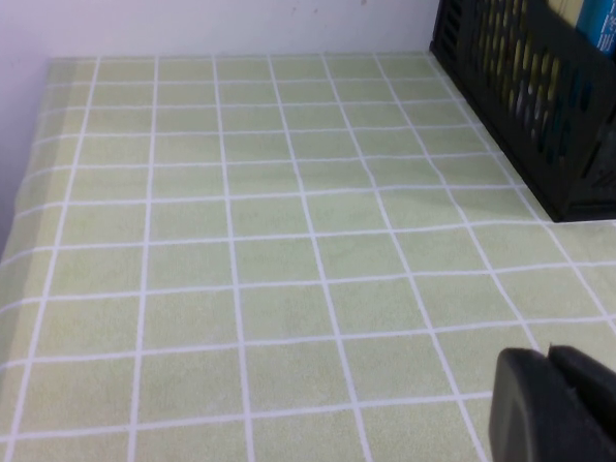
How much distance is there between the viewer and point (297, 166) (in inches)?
16.92

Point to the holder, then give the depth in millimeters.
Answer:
[551, 113], 401 millimeters

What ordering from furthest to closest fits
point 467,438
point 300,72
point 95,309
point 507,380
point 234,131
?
point 300,72 > point 234,131 > point 95,309 > point 467,438 > point 507,380

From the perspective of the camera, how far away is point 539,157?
16.35 inches

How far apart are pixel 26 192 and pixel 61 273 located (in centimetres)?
9.4

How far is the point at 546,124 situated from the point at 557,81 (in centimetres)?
2.9

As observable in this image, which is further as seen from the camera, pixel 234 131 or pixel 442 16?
pixel 442 16

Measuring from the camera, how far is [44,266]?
34.1cm

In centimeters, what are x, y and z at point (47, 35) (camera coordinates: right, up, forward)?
(-21.9, 16.4, 53.1)

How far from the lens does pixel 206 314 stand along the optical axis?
12.55 inches

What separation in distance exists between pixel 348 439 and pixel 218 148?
0.244 metres

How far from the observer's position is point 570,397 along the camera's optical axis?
9.4 centimetres

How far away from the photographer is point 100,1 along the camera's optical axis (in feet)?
1.712

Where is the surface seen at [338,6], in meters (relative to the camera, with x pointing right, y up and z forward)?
(0.027, 0.198, 0.557)

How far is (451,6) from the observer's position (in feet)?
1.796

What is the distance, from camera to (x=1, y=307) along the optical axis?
0.323m

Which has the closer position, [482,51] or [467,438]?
[467,438]

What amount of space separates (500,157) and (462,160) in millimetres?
30
